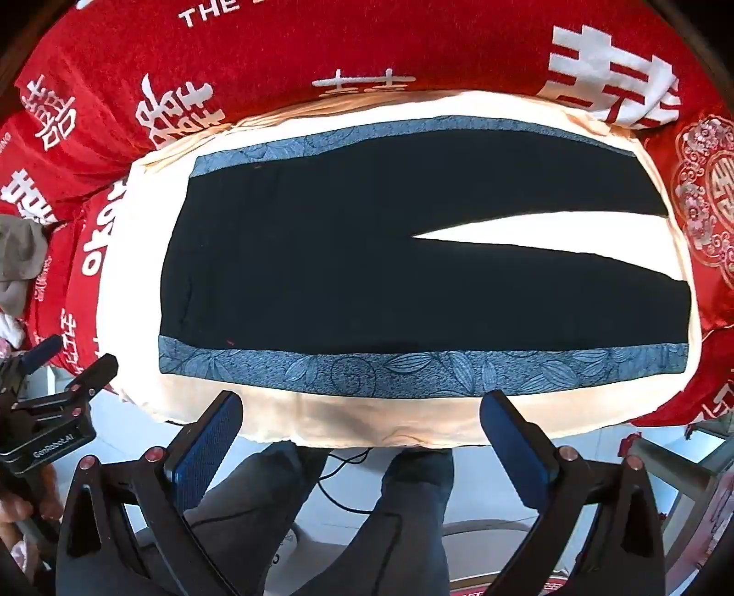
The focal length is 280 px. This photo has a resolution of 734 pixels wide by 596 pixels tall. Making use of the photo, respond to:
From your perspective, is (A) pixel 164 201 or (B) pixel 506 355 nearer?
(B) pixel 506 355

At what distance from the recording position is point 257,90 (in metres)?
0.286

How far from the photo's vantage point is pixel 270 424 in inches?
11.59

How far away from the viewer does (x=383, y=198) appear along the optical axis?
30.1cm

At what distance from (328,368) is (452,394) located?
0.121 metres

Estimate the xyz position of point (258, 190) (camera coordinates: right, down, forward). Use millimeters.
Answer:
(-135, -158, 331)

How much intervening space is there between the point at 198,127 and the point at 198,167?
76 millimetres

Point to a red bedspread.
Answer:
(321, 41)

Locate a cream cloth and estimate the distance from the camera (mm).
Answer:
[321, 417], 282 mm

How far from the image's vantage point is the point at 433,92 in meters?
0.304

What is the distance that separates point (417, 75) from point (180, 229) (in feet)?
1.296

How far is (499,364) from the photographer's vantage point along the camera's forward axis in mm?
239

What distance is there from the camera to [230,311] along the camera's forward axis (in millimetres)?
300

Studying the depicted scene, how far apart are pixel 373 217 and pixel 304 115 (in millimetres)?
214

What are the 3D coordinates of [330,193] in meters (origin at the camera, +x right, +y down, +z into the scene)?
(-0.037, -0.138, 0.313)

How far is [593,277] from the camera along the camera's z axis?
0.239 meters

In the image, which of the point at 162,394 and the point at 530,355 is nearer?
the point at 530,355

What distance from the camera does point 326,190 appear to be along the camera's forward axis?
314 mm

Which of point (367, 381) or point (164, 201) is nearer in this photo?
point (367, 381)
